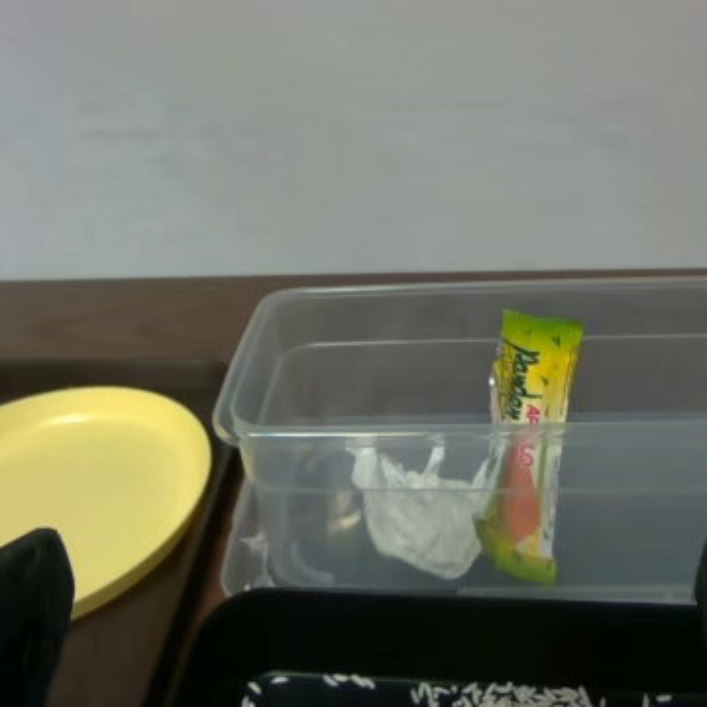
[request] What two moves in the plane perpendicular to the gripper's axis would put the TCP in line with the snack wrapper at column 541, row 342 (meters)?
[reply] It's 0.087 m to the right and 0.063 m down.
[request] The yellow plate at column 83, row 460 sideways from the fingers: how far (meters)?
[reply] Something like 0.175 m to the left.
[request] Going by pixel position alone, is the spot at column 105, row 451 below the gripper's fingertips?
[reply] No.
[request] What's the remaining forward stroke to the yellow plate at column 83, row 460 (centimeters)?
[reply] Roughly 24.7 cm ahead of the tips.
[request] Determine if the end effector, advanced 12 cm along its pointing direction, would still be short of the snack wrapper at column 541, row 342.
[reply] Yes
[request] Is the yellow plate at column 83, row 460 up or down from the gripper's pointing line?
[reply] For pointing at the yellow plate at column 83, row 460, the required vertical shift in the gripper's own frame is down.
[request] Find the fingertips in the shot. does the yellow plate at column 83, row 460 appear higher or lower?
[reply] In the shot, the yellow plate at column 83, row 460 appears higher than the fingertips.
